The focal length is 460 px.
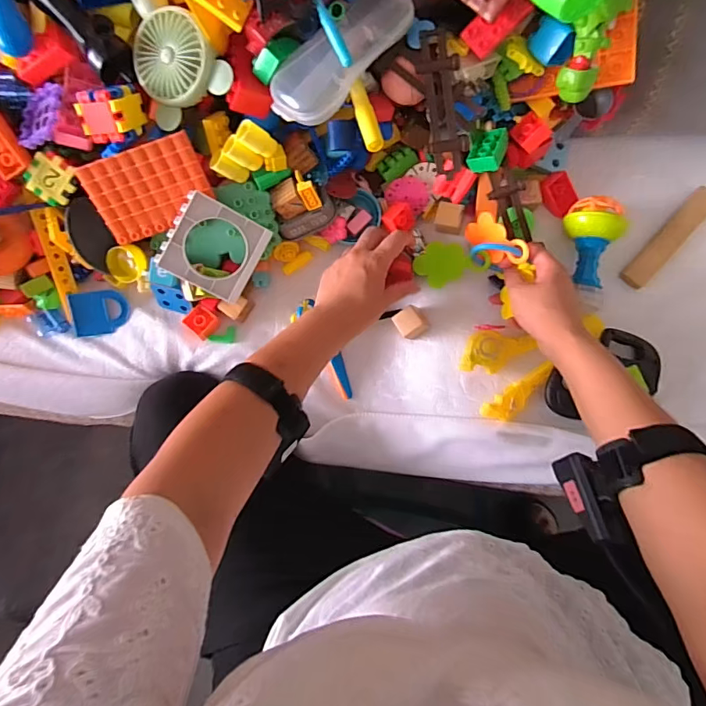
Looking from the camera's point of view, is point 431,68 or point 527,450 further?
point 527,450

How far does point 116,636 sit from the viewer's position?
0.753ft

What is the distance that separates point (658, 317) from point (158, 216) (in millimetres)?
599

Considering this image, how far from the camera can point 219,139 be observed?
0.468 meters

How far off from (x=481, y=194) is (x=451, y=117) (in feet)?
0.385

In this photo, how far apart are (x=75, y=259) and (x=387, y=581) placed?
481 millimetres

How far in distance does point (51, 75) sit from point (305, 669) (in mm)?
575

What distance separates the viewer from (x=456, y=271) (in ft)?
1.783

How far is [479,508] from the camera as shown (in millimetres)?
901

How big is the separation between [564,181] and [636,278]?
0.469 feet

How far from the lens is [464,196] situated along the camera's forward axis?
0.547 meters

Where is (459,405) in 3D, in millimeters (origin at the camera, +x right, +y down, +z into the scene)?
(125, 57, 563)

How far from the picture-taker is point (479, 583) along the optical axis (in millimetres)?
429

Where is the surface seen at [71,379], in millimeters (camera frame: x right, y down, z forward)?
(-355, 30, 571)

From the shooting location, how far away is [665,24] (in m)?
0.447

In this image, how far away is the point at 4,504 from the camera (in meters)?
1.035

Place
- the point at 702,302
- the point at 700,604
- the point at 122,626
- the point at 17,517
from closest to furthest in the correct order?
the point at 122,626, the point at 700,604, the point at 702,302, the point at 17,517

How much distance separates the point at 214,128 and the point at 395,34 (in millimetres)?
207

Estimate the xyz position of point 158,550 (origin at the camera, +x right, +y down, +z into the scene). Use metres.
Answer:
(-0.110, 0.109, 0.270)

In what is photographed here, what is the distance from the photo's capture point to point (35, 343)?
1.853ft

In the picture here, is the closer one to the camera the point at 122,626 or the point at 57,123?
the point at 122,626

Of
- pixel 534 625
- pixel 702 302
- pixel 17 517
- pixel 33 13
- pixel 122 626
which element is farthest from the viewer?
pixel 17 517

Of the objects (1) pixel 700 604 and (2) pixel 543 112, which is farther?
(2) pixel 543 112
